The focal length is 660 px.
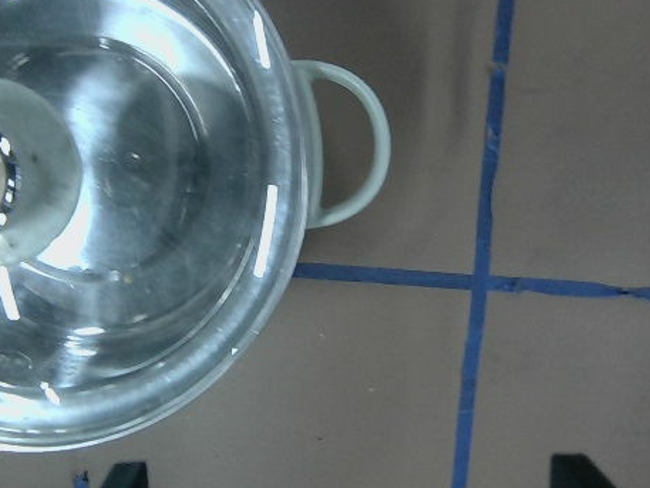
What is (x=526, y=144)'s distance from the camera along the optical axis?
410mm

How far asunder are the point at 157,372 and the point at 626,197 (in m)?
0.302

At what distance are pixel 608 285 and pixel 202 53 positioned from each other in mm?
286

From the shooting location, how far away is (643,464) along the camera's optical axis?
1.447 ft

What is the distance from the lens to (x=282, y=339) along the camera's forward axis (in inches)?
16.60

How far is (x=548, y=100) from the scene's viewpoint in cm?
40.7

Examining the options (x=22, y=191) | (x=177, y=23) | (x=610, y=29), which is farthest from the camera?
(x=610, y=29)

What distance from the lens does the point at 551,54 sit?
0.403 meters

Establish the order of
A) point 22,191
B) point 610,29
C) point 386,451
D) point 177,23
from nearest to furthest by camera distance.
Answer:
point 22,191 < point 177,23 < point 610,29 < point 386,451

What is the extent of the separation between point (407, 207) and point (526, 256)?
0.081 meters

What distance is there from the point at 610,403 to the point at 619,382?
0.049 feet

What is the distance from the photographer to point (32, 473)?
0.428 metres

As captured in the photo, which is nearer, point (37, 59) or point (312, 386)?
point (37, 59)

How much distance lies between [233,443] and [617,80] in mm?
330

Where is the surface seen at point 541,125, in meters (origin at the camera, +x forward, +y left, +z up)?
(0.409, -0.132, 0.072)

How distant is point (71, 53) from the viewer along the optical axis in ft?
1.051

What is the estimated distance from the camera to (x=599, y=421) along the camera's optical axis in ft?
1.431

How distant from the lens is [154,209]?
347 mm

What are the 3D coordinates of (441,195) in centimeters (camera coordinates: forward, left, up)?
(41.3, -7.2, 3.0)

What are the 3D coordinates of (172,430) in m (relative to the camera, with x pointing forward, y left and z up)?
(0.427, 0.099, -0.121)

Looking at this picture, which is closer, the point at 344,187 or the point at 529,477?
the point at 344,187

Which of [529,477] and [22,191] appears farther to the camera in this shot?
[529,477]

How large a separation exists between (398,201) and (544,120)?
0.330 feet
